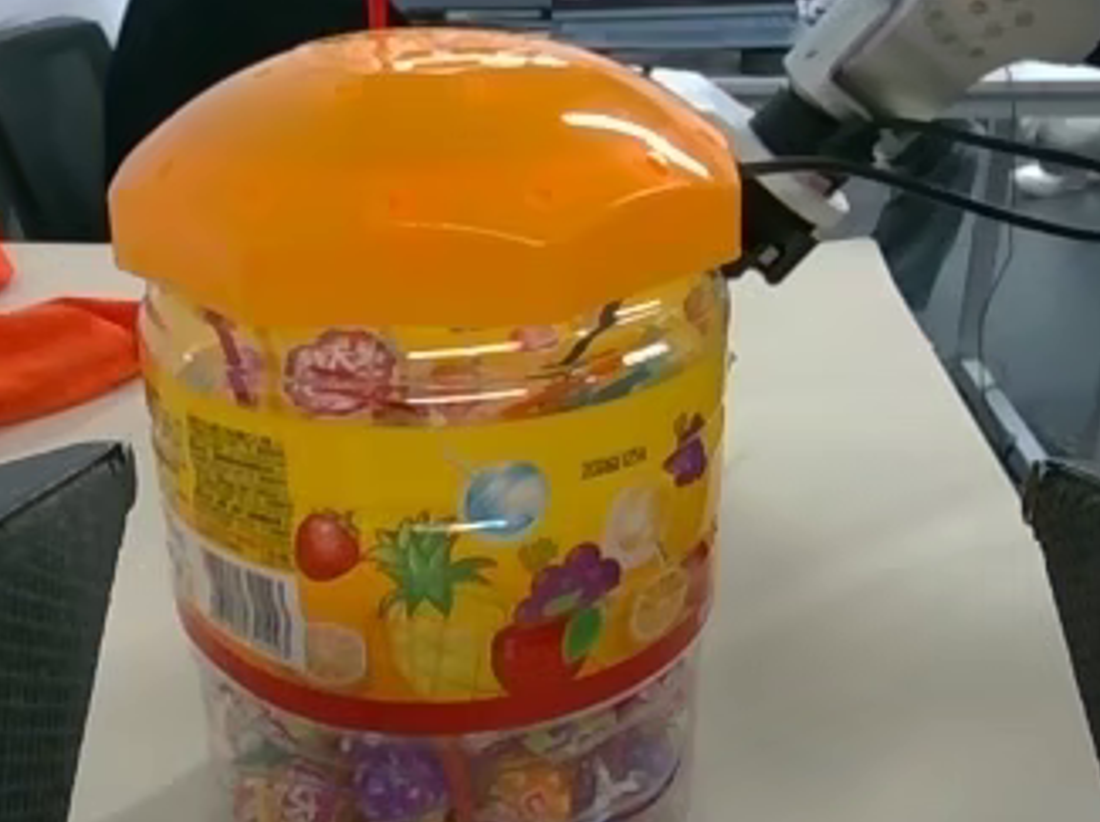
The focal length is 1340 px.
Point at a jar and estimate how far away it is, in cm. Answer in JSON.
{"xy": [424, 252], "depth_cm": 24.6}
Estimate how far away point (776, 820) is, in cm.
34.6
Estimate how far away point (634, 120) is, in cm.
27.4
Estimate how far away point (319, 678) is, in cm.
28.3
